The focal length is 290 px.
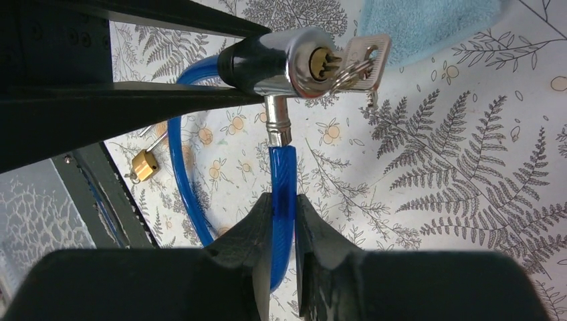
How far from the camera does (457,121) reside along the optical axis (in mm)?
192

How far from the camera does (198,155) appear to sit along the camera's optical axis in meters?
0.305

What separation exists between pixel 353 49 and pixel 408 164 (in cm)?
14.0

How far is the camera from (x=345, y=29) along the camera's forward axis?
21.6cm

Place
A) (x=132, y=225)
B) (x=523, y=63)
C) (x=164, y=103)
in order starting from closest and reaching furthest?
(x=164, y=103)
(x=523, y=63)
(x=132, y=225)

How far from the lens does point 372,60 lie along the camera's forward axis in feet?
0.294

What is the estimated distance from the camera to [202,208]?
0.315 meters

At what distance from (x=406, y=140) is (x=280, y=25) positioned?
0.138 metres

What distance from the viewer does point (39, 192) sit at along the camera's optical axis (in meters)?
0.486

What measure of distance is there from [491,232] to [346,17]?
182 mm

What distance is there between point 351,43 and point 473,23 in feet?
0.371

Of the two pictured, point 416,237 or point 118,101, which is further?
point 416,237

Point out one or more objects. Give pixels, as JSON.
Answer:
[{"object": "blue coated cable", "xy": [282, 170]}]

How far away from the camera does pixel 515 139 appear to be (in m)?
0.179

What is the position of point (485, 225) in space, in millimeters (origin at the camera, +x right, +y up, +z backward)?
(135, -41, -194)

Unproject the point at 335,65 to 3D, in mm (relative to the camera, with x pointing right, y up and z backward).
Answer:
(17, 34, -100)

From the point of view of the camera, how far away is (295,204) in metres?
0.139

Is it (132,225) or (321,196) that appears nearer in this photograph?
(321,196)
